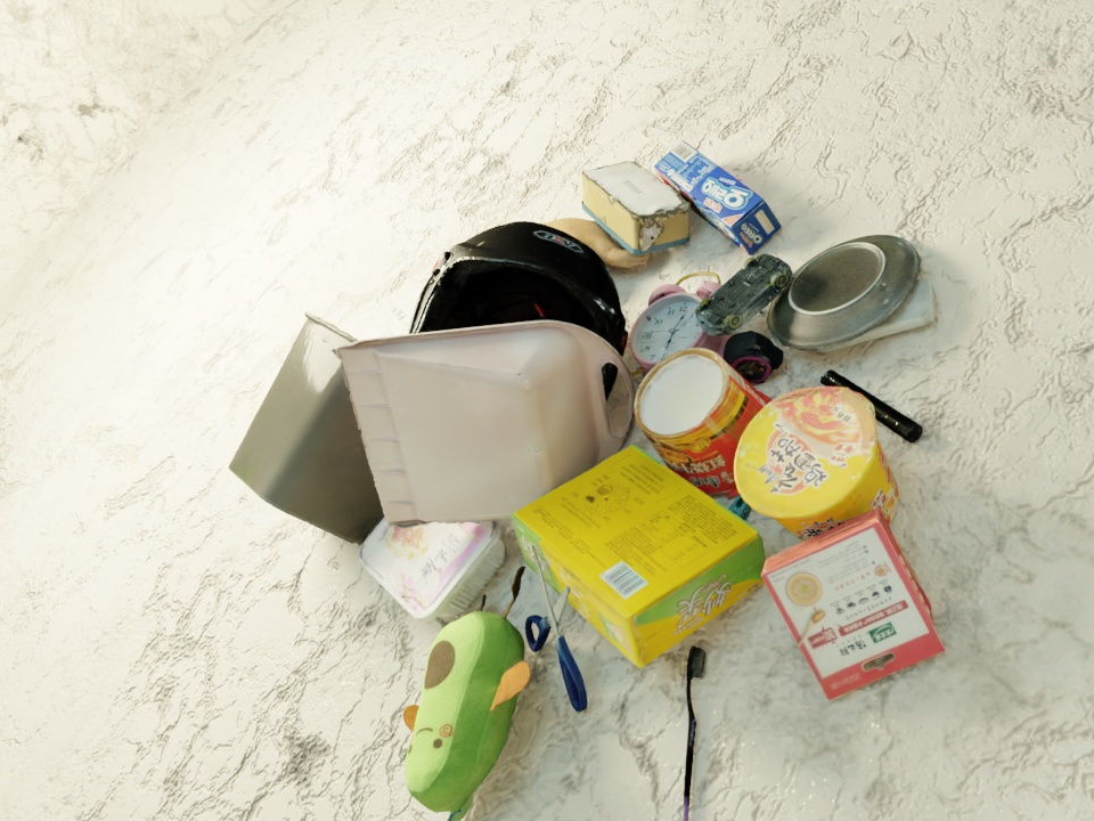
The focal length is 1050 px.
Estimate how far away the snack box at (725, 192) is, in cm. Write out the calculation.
Edge pixels: (666, 153), (770, 239)
Actual size across the view ≈ 16.9 cm
Size in pixels = √((770 − 666)² + (239 − 153)²) = 135 px
Distance = focal length × actual size ÷ size in pixels = 1050 × 16.9 ÷ 135 = 131.4 cm
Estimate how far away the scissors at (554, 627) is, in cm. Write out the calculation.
Edge pixels: (534, 547), (583, 710)
Actual size across the view ≈ 16.6 cm
Size in pixels = √((583 − 534)² + (710 − 547)²) = 170 px
Distance = focal length × actual size ÷ size in pixels = 1050 × 16.6 ÷ 170 = 102.5 cm
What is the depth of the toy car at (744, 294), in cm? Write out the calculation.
Edge pixels: (704, 332), (784, 261)
Actual size across the view ≈ 11.7 cm
Size in pixels = √((784 − 704)² + (332 − 261)²) = 107 px
Distance = focal length × actual size ÷ size in pixels = 1050 × 11.7 ÷ 107 = 114.8 cm
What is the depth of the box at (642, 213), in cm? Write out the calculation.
Edge pixels: (596, 168), (674, 246)
Actual size across the view ≈ 14.4 cm
Size in pixels = √((674 − 596)² + (246 − 168)²) = 110 px
Distance = focal length × actual size ÷ size in pixels = 1050 × 14.4 ÷ 110 = 137.5 cm
